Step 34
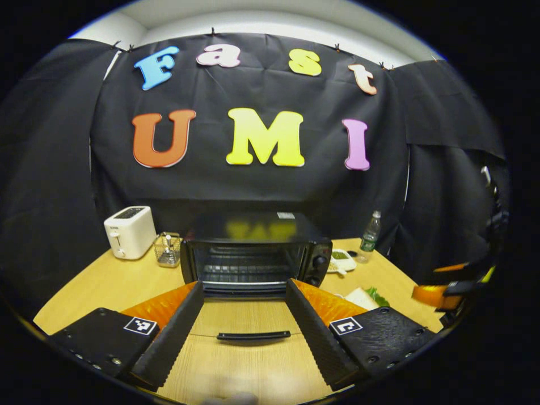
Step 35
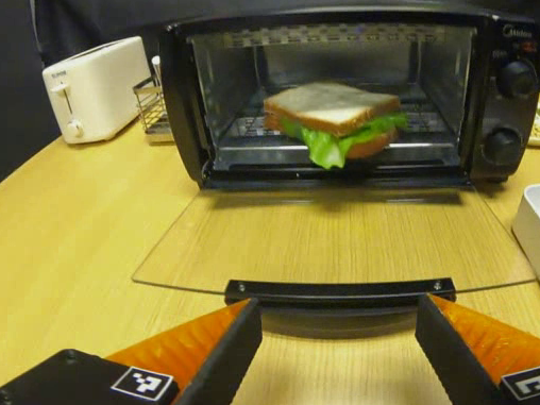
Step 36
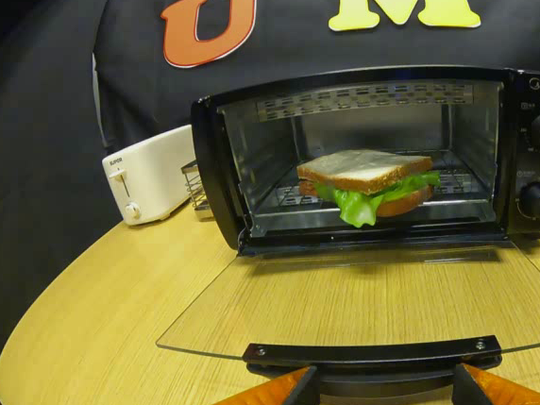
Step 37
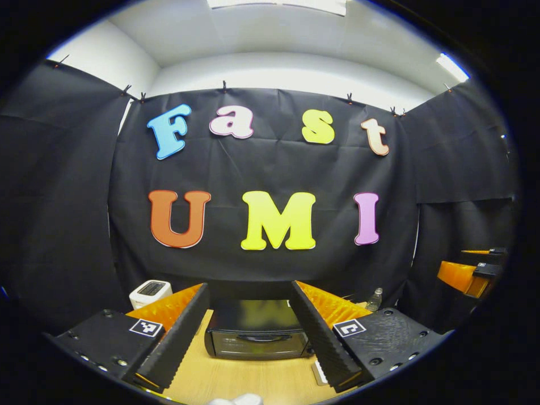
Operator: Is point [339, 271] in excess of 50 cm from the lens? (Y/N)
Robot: Y
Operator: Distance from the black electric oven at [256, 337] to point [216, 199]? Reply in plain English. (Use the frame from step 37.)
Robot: Point [216, 199] and the black electric oven at [256, 337] are 66.0 cm apart.
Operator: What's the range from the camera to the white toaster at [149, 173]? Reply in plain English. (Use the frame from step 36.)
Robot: Relative to the camera, the white toaster at [149, 173] sits at a depth of 54.3 cm.
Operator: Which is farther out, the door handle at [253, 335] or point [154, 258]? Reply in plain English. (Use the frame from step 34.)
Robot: Seen from the camera, of the door handle at [253, 335] and point [154, 258] the further one is point [154, 258].
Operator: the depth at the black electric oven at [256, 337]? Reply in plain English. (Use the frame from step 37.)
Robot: The depth of the black electric oven at [256, 337] is 34.3 cm.
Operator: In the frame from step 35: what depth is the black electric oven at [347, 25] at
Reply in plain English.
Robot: The estimated depth of the black electric oven at [347, 25] from the camera is 23.5 cm.
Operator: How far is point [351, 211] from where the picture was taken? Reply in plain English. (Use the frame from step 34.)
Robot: The estimated depth of point [351, 211] from the camera is 92.7 cm.
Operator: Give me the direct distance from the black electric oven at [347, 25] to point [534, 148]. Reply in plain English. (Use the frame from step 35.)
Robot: The actual distance between the black electric oven at [347, 25] and point [534, 148] is close to 33.9 cm.
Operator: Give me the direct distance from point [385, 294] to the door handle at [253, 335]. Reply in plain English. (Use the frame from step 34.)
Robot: The vector from point [385, 294] to the door handle at [253, 335] has a length of 42.8 cm.
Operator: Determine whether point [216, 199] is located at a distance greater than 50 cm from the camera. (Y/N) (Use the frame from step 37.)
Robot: Y
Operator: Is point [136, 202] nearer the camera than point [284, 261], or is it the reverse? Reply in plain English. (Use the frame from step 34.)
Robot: Of point [284, 261] and point [136, 202], the one nearer the lens is point [284, 261].
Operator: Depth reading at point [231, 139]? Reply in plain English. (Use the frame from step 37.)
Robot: Judging by eye, point [231, 139] is 83.7 cm from the camera.
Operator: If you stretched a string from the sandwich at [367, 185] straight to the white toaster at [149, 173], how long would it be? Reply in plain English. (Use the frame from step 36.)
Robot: The segment joining the sandwich at [367, 185] and the white toaster at [149, 173] has a length of 43.4 cm.
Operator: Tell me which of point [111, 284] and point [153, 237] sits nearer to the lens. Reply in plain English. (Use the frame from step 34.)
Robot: Looking at point [111, 284] and point [153, 237], the camera sits closer to point [111, 284].
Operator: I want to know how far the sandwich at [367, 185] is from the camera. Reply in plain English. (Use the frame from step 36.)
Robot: The z-distance from the camera to the sandwich at [367, 185] is 25.1 cm.
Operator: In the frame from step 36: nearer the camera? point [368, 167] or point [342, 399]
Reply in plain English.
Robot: Measured from the camera, the closer of point [368, 167] and point [342, 399] is point [342, 399].
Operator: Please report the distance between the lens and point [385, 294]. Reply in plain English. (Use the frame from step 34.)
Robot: The depth of point [385, 294] is 42.2 cm.
